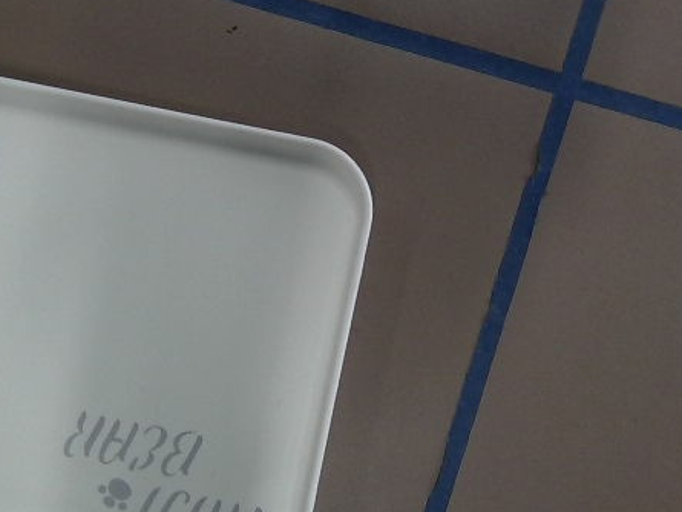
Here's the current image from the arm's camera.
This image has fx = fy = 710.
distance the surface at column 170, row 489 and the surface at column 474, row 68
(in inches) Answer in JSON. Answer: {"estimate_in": 9.8}
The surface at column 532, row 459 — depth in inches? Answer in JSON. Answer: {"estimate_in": 13.5}
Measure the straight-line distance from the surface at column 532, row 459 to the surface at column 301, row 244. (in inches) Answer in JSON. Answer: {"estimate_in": 6.0}
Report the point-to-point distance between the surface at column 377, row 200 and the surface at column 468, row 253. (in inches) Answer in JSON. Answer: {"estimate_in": 2.0}
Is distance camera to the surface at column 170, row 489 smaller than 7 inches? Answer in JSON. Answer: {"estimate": false}
